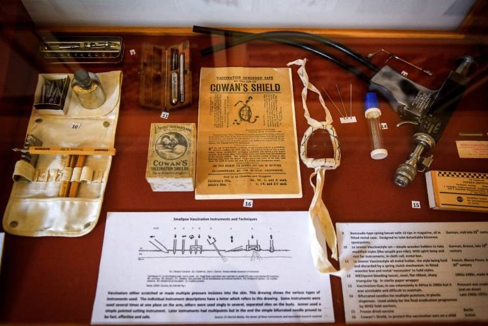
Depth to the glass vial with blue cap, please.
49.6 cm
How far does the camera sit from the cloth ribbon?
46.7 cm
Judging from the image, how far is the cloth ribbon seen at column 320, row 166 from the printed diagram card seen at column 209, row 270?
15.1 cm
